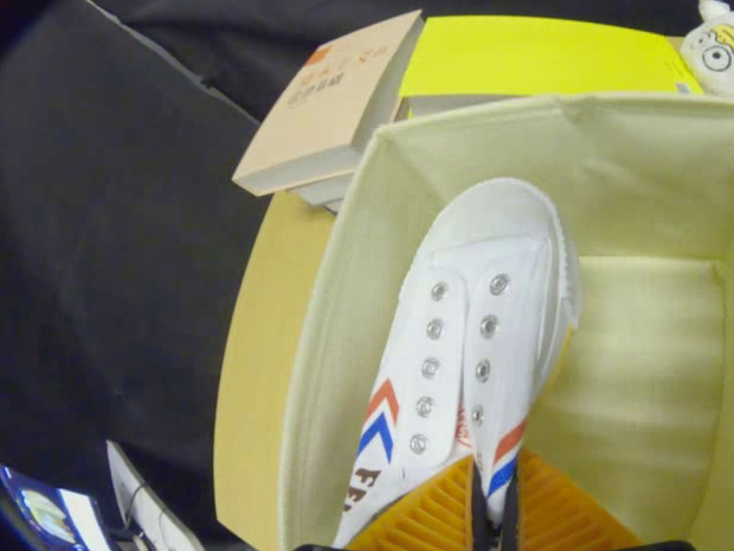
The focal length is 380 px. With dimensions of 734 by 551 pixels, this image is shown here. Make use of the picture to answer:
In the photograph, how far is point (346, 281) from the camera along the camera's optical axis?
17.2 centimetres

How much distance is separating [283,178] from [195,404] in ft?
2.359

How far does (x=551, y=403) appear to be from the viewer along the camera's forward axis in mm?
223

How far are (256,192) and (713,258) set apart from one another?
16.44 inches

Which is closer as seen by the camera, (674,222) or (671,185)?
(671,185)

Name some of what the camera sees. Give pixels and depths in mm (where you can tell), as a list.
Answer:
- tan book [329,107]: 335 mm
- yellow book [532,58]: 255 mm
- white shoe [472,338]

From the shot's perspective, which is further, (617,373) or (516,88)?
(516,88)

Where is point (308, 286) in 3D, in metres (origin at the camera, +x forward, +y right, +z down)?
(0.447, -0.070, 0.013)

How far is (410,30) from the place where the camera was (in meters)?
0.338

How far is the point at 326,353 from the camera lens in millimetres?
160

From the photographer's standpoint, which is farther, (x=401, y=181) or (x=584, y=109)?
(x=401, y=181)

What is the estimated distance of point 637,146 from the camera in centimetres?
13.2

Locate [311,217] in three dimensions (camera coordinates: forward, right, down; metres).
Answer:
(0.518, -0.079, -0.090)

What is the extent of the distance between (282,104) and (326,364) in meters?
0.375

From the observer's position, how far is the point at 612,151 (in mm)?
142

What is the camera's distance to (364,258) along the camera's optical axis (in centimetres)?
18.1

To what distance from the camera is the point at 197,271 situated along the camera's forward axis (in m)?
0.790

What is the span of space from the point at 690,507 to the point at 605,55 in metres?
0.427
